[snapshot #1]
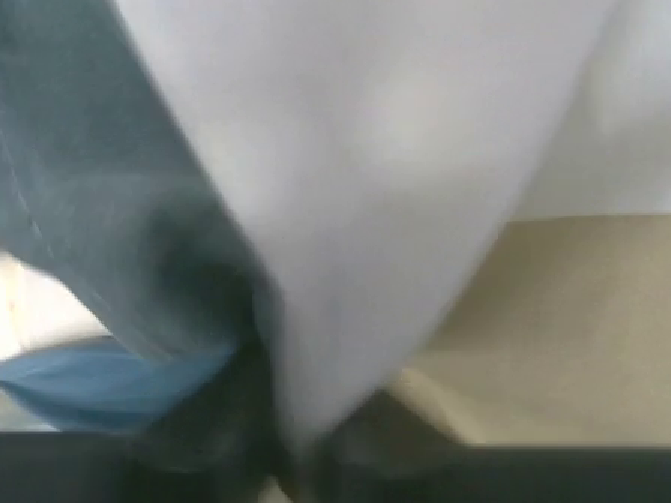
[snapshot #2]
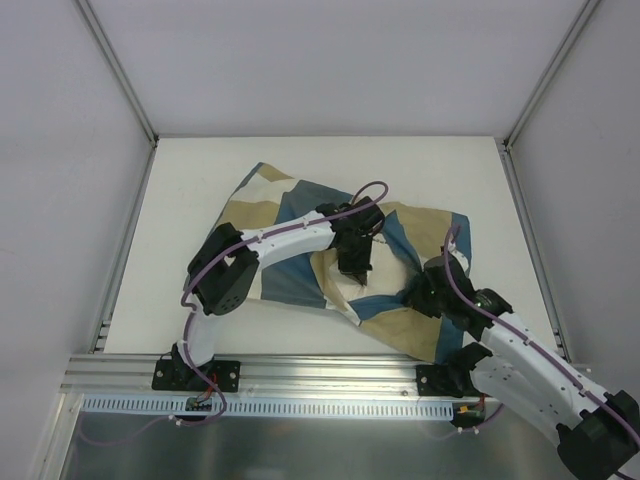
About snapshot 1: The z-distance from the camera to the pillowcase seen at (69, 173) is 17.4 centimetres.
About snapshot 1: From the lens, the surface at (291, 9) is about 15.7 centimetres away.
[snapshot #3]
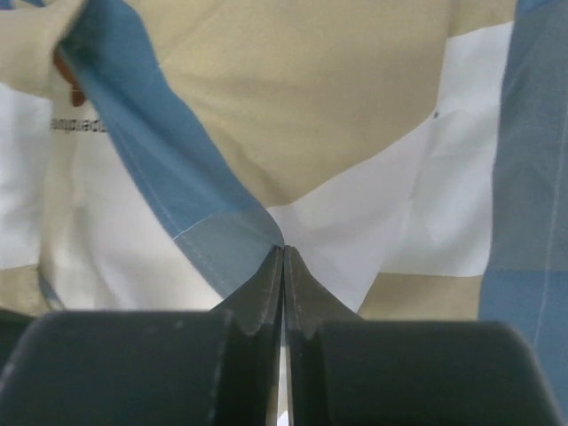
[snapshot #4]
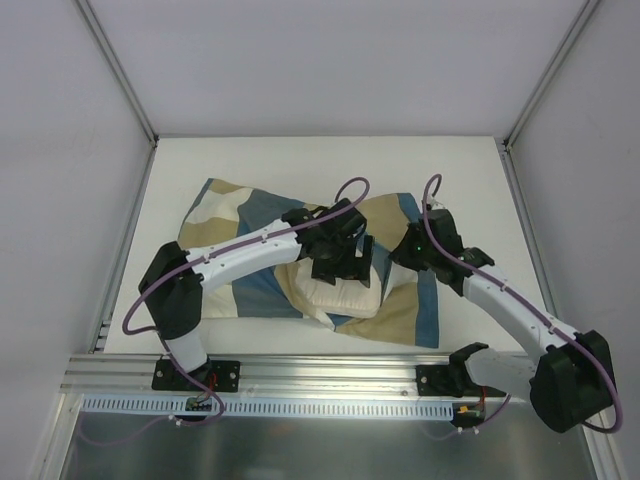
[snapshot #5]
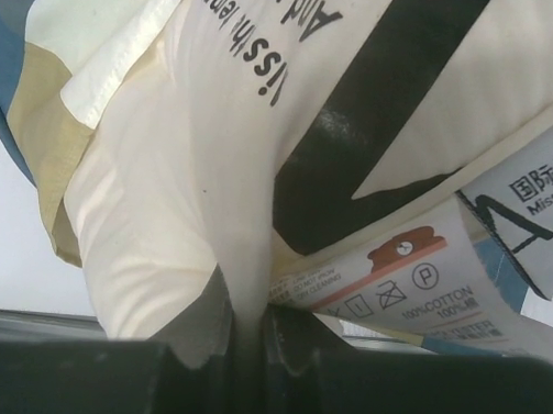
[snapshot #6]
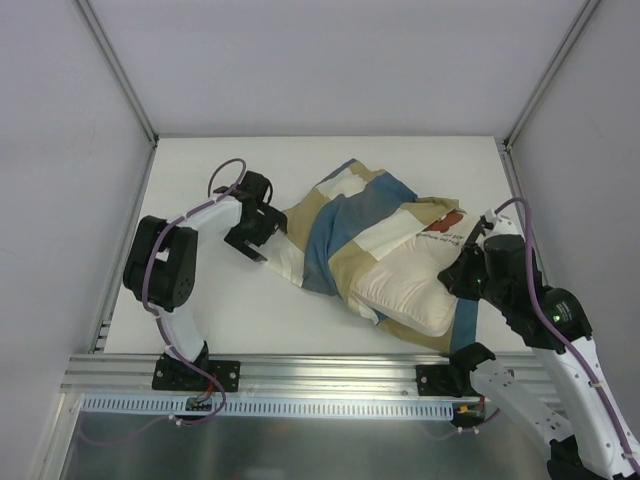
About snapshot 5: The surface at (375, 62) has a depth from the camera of 11.2 centimetres.
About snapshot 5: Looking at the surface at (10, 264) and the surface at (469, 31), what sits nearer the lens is the surface at (469, 31).
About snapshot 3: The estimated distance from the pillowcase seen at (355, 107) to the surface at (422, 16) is 5.7 centimetres.
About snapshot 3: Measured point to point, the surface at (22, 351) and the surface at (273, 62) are 19.6 centimetres apart.
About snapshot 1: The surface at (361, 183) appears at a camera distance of 16.4 centimetres.
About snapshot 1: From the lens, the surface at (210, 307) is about 15.7 centimetres away.
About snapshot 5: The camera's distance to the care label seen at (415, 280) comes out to 11.4 centimetres.
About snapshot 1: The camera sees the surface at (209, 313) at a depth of 15.7 centimetres.
